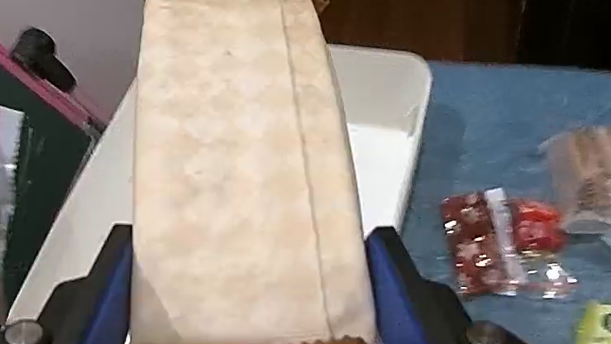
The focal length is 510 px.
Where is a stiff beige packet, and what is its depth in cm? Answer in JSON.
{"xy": [249, 267], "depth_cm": 10.3}
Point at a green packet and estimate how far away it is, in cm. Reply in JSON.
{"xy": [607, 327], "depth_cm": 26.1}
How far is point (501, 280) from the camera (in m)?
0.319
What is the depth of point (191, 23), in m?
0.150
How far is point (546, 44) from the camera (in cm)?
107.4
